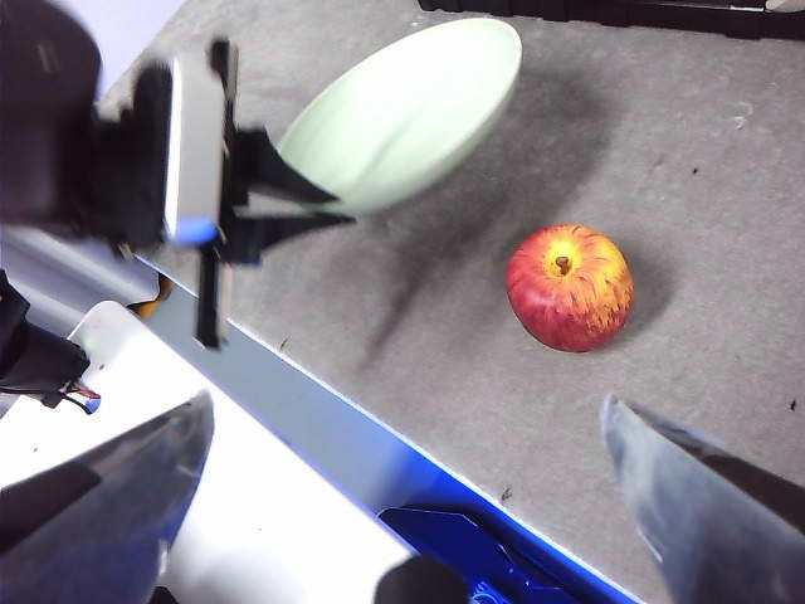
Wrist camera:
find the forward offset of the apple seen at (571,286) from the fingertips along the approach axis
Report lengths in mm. Something like 175 mm.
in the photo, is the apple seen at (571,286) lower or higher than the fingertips In the photo, the apple seen at (571,286) appears higher than the fingertips.
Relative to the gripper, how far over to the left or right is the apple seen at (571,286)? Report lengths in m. Estimate: 0.087 m right.
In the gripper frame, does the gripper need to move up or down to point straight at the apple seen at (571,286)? Go down.
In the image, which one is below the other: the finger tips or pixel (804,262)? In the image, the finger tips are below pixel (804,262).
